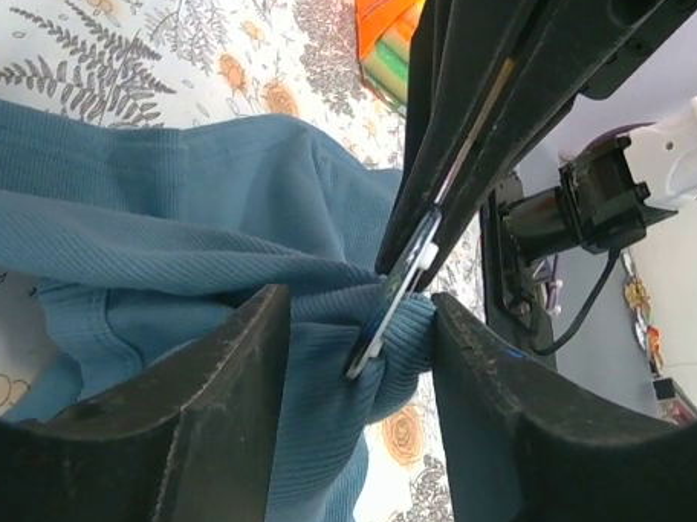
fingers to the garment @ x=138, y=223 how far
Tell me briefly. The separation between the fingertips and the garment measures 9.9cm.
